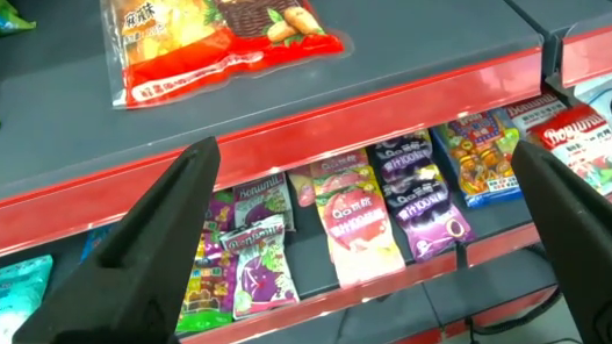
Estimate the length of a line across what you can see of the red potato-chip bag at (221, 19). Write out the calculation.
Actual size ≈ 15.9 cm
Edge pixels: (109, 32), (311, 9)
Size in pixels = √((311 - 109)² + (32 - 9)²) = 203 px
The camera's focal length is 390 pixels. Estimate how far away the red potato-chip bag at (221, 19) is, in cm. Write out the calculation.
Depth = focal length × actual size / size in pixels = 390 × 15.9 / 203 = 30.5 cm
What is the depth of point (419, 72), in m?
0.299
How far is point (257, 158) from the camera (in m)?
0.294
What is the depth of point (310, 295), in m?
0.623
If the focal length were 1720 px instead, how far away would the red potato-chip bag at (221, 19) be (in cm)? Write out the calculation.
Depth = focal length × actual size / size in pixels = 1720 × 15.9 / 203 = 134.7 cm
